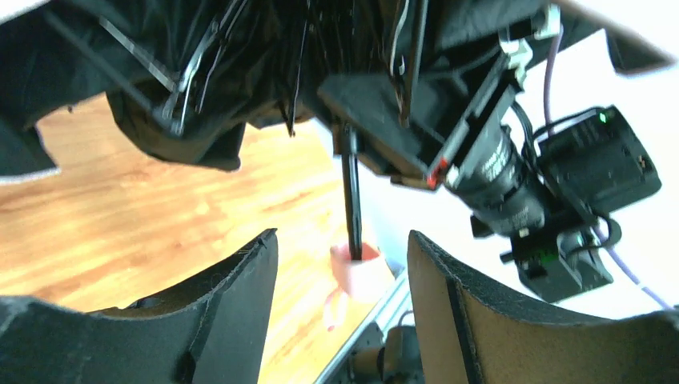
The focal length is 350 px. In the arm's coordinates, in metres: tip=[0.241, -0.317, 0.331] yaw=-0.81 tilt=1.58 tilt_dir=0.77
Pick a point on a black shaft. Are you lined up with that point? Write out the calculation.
Black shaft: at (350, 139)
Going straight down, the gripper lands at: (92, 363)
Gap right in the picture: about 0.010 m
Gap up in the picture: about 0.074 m
Picture right, in the arm's axes = (cos(yaw), sin(yaw)) = (cos(-0.81), sin(-0.81)) = (0.689, -0.724)
Picture up, in the arm's axes = (-sin(yaw), cos(yaw)) = (0.724, 0.689)
Move = gap right * picture right + gap up * picture up = 0.010 * (0.689, -0.724) + 0.074 * (0.724, 0.689) = (0.060, 0.044) m
Goal = tip + move = (0.241, -0.317) + (0.060, 0.044) = (0.301, -0.273) m
Distance to move = sqrt(0.060^2 + 0.044^2) = 0.074 m
Lined up (within 0.02 m)? 0.074 >= 0.02, so no
